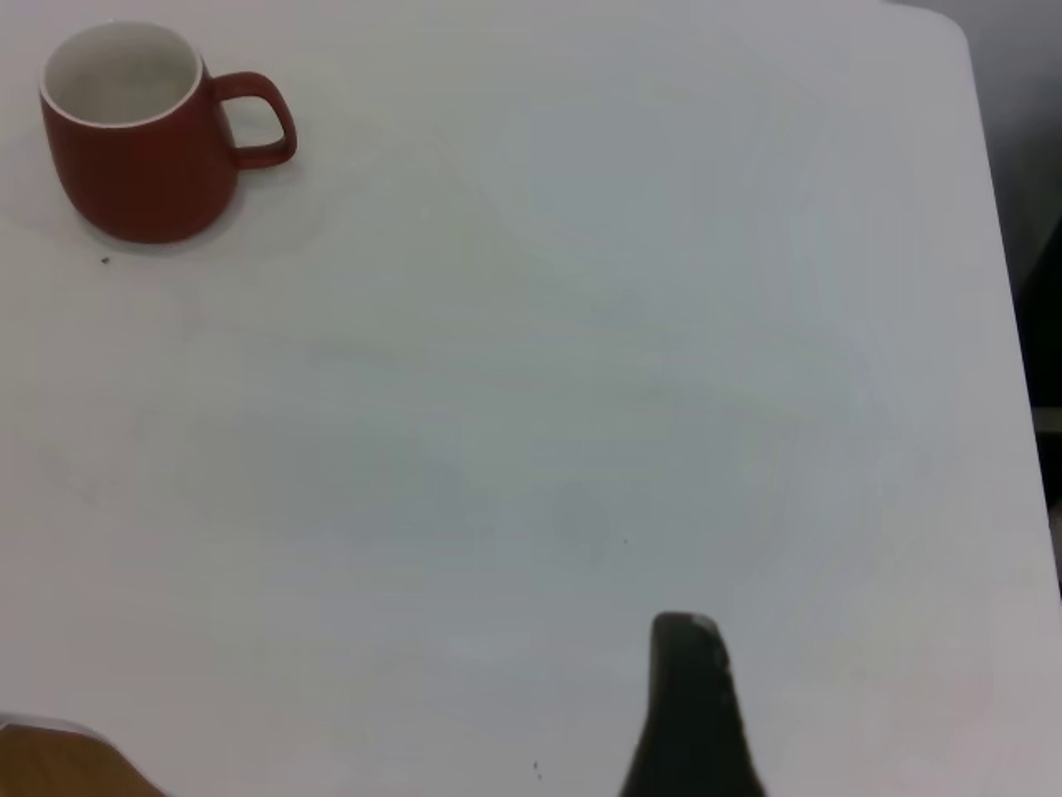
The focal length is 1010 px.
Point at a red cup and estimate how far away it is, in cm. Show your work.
Pixel: (145, 156)
Edge pixels: (66, 191), (209, 74)
Apparent size = √((209 - 66)² + (191 - 74)²) = 185 px
Real size ≈ 9.9 cm
Distance = focal length × real size / apparent size = 1010 × 9.9 / 185 = 54.0 cm
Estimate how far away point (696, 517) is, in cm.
50.9
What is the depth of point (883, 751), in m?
0.457
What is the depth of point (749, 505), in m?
0.514
